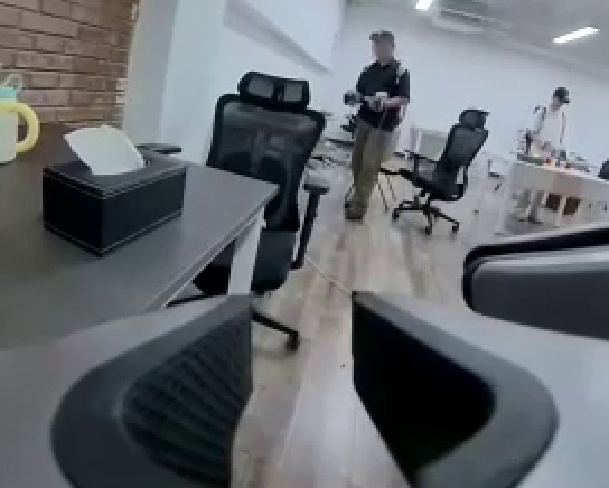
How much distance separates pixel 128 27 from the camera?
3.510 ft

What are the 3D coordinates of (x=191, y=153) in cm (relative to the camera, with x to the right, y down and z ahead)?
(-56.6, -43.1, 159.0)

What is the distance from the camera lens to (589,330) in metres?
0.095

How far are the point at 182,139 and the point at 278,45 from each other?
2.080 m

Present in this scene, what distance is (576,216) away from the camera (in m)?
3.768

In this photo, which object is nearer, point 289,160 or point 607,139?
point 289,160

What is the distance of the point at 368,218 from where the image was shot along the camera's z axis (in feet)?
9.958

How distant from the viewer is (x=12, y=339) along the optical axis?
10.60 inches

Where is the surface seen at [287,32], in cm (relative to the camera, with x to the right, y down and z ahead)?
(-14.9, -180.9, 252.2)

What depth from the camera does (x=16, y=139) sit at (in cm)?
58.8

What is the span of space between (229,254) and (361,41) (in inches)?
181.19

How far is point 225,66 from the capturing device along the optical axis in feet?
6.572

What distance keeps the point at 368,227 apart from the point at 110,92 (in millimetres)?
2207

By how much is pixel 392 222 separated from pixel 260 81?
76.98 inches

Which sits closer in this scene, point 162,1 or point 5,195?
point 5,195

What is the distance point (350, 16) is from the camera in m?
4.241

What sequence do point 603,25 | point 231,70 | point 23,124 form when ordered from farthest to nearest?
point 603,25 → point 231,70 → point 23,124

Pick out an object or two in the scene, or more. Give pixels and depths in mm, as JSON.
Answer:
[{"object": "black office chair", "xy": [256, 153], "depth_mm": 1469}, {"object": "tissue box", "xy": [113, 195], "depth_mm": 411}]
